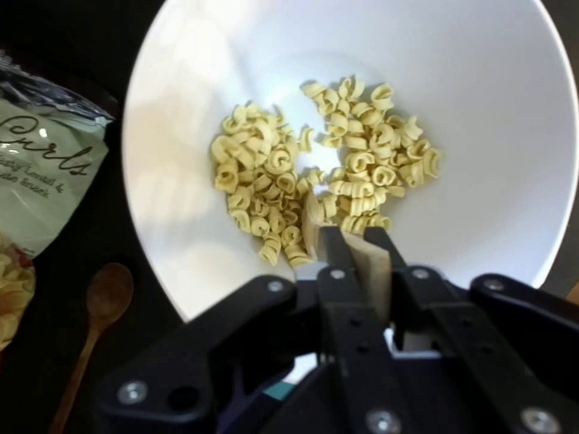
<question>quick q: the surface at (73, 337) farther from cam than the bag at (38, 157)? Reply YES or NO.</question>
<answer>YES</answer>
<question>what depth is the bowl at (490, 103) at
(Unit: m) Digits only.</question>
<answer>0.304</answer>
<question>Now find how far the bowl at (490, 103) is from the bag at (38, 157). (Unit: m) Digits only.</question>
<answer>0.349</answer>
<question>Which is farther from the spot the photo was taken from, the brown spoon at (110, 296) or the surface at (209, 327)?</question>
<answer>brown spoon at (110, 296)</answer>
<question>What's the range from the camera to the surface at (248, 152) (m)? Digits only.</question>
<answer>0.345</answer>
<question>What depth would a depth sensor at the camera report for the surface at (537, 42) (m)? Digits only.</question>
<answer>0.261</answer>
